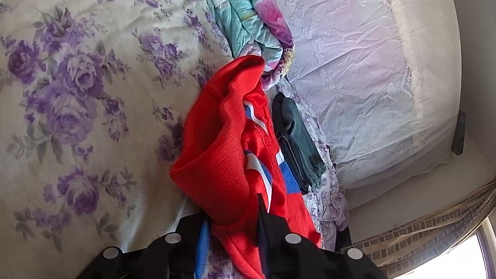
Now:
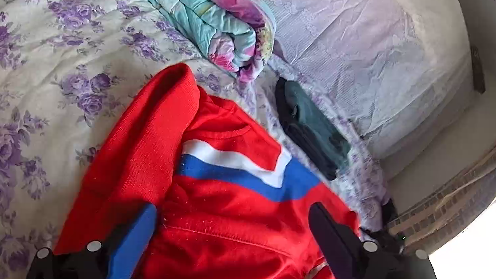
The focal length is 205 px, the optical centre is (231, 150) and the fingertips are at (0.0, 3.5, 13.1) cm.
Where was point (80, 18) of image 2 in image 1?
out of view
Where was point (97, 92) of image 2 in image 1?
[168, 59]
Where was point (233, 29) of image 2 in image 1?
[265, 41]
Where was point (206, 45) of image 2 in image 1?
[240, 47]
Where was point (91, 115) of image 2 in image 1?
[164, 78]
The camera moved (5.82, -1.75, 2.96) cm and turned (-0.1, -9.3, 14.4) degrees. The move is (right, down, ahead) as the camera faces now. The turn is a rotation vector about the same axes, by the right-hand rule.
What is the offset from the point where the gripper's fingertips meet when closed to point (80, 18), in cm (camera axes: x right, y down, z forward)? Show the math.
Same point in image 1: out of view, so can't triangulate
Depth by eye ≈ 13.0 cm
Right of the camera ≈ -15.2 cm
Down from the camera ≈ -13.3 cm
Offset = (right, down, depth) − fingertips = (-15.2, -13.3, 13.0) − (0.0, 3.5, 13.1) = (-15.2, -16.8, -0.1) cm
Between the fingers? no
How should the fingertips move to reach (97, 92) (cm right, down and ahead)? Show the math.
Same point in image 1: (168, 59)
Lens distortion: too large to triangulate
Depth by eye ≈ 12.5 cm
Right of the camera ≈ -10.1 cm
Down from the camera ≈ -4.3 cm
Offset = (right, down, depth) − fingertips = (-10.1, -4.3, 12.5) − (0.0, 3.5, 13.1) = (-10.1, -7.8, -0.6) cm
Between the fingers? no
